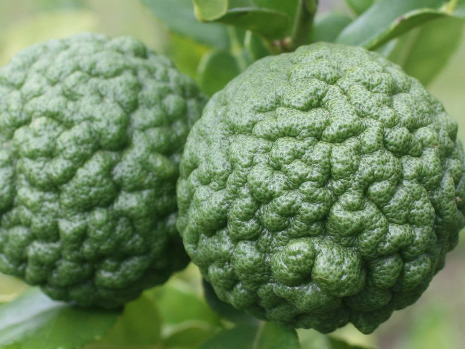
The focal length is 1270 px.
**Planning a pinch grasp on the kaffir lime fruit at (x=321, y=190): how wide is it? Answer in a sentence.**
To fit around the kaffir lime fruit at (x=321, y=190), the fingers should spread 6 centimetres.

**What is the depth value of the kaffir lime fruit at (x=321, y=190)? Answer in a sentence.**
The image puts the kaffir lime fruit at (x=321, y=190) at a depth of 25 centimetres.

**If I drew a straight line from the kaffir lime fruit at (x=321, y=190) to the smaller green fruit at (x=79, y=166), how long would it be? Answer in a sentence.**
Measured point to point, the kaffir lime fruit at (x=321, y=190) and the smaller green fruit at (x=79, y=166) are 5 centimetres apart.

